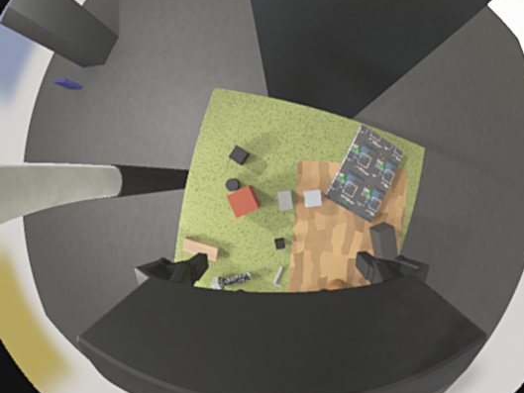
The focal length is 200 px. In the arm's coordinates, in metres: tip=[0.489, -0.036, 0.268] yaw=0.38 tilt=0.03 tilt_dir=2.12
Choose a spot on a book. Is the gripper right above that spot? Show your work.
Book: at (365, 174)
Where the gripper would land: (282, 206)
Offset right in the image ≈ 0.175 m
Offset up in the image ≈ 0.057 m
Image right, in the arm's axes = (cos(yaw), sin(yaw)) = (cos(0.38), sin(0.38)) = (0.929, 0.371)
Image up, in the arm's axes = (-sin(yaw), cos(yaw)) = (-0.371, 0.929)
Move = offset right × image right + offset up × image up = 0.175 × (0.929, 0.371) + 0.057 × (-0.371, 0.929) = (0.141, 0.118) m
Goal = tip + move = (0.489, -0.036) + (0.141, 0.118) = (0.630, 0.082) m
Distance to move = √(0.141² + 0.118²) = 0.184 m
Lined up (within 0.02 m)? 0.184 ≥ 0.02, so no
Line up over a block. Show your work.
Block: at (284, 199)
Where the gripper would land: (282, 206)
Offset right in the image ≈ 0.005 m
Offset up in the image ≈ 0.013 m
Image right, in the arm's axes = (cos(yaw), sin(yaw)) = (cos(0.38), sin(0.38)) = (0.929, 0.371)
Image up, in the arm's axes = (-sin(yaw), cos(yaw)) = (-0.371, 0.929)
Move = offset right × image right + offset up × image up = 0.005 × (0.929, 0.371) + 0.013 × (-0.371, 0.929) = (0.000, 0.014) m
Goal = tip + move = (0.489, -0.036) + (0.000, 0.014) = (0.489, -0.022) m
Distance to move = √(0.000² + 0.014²) = 0.014 m
Lined up before the move (within 0.02 m)? 0.014 < 0.02, so yes
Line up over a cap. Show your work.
Cap: at (233, 184)
Where the gripper would land: (282, 206)
Offset right in the image ≈ -0.096 m
Offset up in the image ≈ 0.042 m
Image right, in the arm's axes = (cos(yaw), sin(yaw)) = (cos(0.38), sin(0.38)) = (0.929, 0.371)
Image up, in the arm's axes = (-sin(yaw), cos(yaw)) = (-0.371, 0.929)
Move = offset right × image right + offset up × image up = -0.096 × (0.929, 0.371) + 0.042 × (-0.371, 0.929) = (-0.105, 0.003) m
Goal = tip + move = (0.489, -0.036) + (-0.105, 0.003) = (0.384, -0.033) m
Distance to move = √((-0.105)² + 0.003²) = 0.105 m
Lined up before the move (within 0.02 m)? 0.105 ≥ 0.02, so no
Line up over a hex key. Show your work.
Hex key: at (277, 277)
Where the gripper would land: (282, 206)
Offset right in the image ≈ -0.012 m
Offset up in the image ≈ -0.167 m
Image right, in the arm's axes = (cos(yaw), sin(yaw)) = (cos(0.38), sin(0.38)) = (0.929, 0.371)
Image up, in the arm's axes = (-sin(yaw), cos(yaw)) = (-0.371, 0.929)
Move = offset right × image right + offset up × image up = -0.012 × (0.929, 0.371) + (-0.167) × (-0.371, 0.929) = (0.051, -0.160) m
Goal = tip + move = (0.489, -0.036) + (0.051, -0.160) = (0.540, -0.196) m
Distance to move = √(0.051² + (-0.160)²) = 0.168 m
Lined up before the move (within 0.02 m)? 0.168 ≥ 0.02, so no
